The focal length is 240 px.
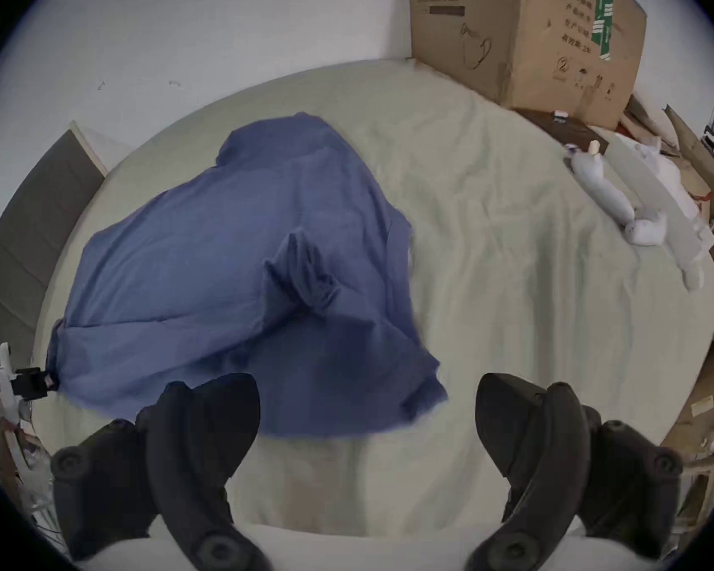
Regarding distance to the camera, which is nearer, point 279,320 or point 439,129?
point 279,320

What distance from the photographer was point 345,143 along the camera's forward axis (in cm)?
28.2

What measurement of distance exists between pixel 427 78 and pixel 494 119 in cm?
28.3

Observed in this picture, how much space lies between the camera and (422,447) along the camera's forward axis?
0.411 feet

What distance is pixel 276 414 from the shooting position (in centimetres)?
15.6

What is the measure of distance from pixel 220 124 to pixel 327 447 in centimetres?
66.1

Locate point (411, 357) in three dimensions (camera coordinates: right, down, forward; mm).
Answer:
(38, 50, 160)

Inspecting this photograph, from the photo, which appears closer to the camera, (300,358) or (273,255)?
(300,358)

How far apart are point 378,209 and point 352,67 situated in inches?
27.74

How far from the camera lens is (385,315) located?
171mm

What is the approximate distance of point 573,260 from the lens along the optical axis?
0.548 feet

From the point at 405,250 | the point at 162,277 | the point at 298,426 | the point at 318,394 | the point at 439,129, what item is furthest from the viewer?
the point at 439,129

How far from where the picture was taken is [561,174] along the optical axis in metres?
0.226

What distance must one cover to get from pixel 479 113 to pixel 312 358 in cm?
46.2

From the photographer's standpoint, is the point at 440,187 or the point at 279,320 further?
the point at 440,187

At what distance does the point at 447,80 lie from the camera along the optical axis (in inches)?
16.87

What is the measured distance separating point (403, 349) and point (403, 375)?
0.019m

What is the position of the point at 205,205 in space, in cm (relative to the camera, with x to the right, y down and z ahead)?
(-20.3, -10.4, 26.7)

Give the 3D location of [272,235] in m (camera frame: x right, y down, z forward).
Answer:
(-0.083, -0.048, 0.221)

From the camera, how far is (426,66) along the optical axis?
0.514 meters

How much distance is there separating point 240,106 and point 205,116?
0.534ft

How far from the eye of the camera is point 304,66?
0.618 m

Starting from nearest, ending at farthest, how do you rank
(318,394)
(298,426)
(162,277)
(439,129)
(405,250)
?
(298,426) → (318,394) → (405,250) → (162,277) → (439,129)
